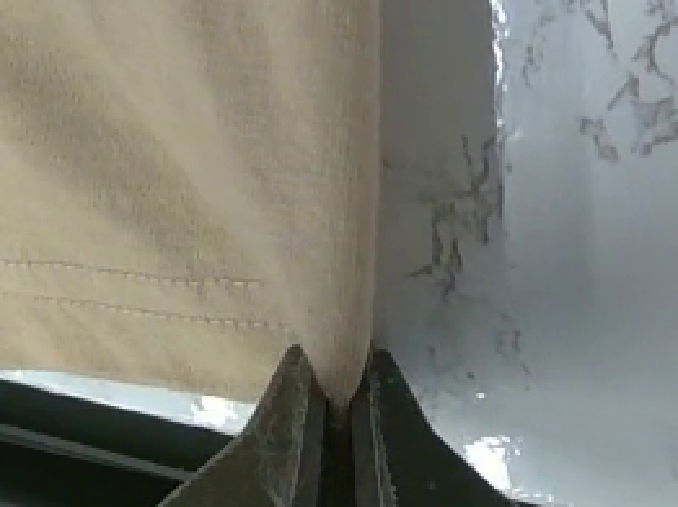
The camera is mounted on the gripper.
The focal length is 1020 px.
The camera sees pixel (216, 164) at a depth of 143 millimeters.
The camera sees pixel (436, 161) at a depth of 135 millimeters.
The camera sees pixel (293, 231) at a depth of 137 millimeters.
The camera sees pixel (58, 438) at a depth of 198 millimeters.
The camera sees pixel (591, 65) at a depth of 120 millimeters.
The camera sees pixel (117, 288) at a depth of 162 millimeters.
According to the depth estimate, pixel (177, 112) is 143 millimeters from the camera.
